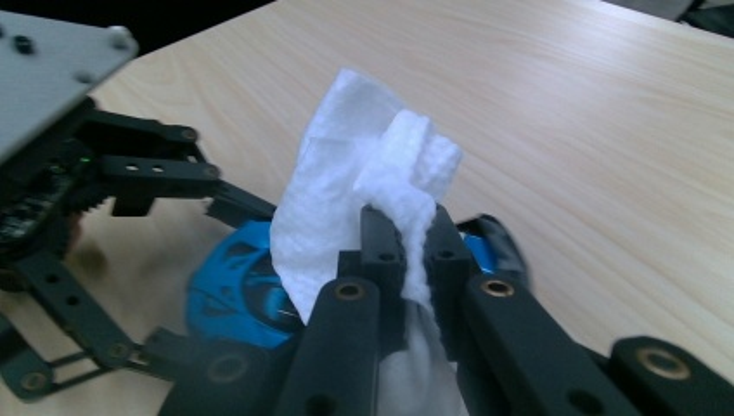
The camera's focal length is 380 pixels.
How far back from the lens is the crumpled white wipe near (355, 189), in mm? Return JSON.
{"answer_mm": 92}
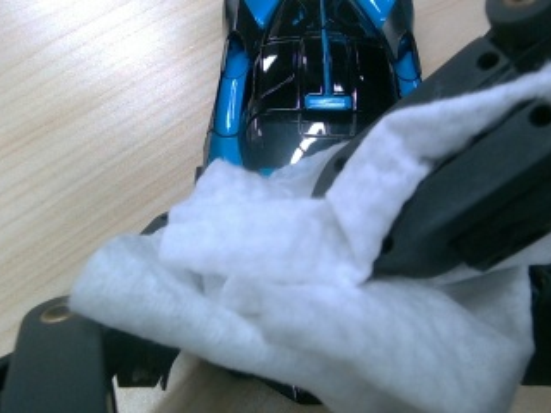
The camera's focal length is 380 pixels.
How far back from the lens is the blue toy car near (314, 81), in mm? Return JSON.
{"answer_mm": 96}
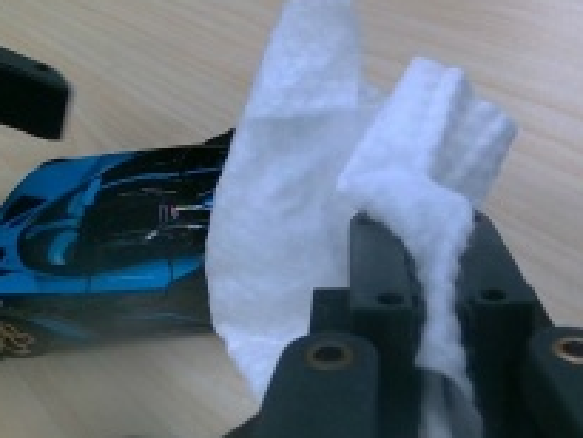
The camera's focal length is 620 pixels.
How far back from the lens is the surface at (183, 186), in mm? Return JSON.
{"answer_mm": 189}
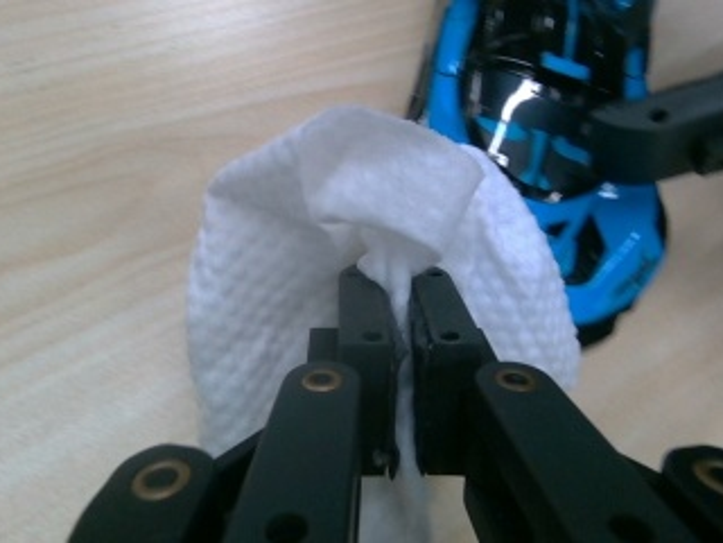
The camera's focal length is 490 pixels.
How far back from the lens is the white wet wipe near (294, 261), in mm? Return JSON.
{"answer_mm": 88}
